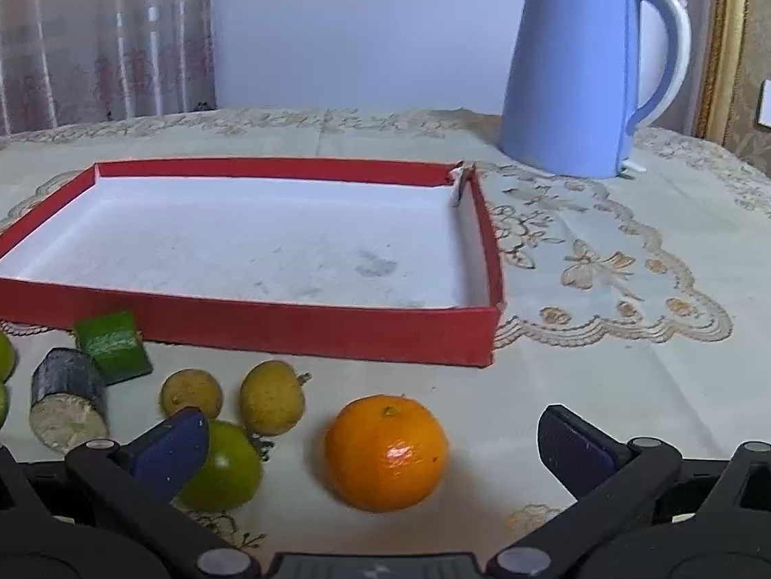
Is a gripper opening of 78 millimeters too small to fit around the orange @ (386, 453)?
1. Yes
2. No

2

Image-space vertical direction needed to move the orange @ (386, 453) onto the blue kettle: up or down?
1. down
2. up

2

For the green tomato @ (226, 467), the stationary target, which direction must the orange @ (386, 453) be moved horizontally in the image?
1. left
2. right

1

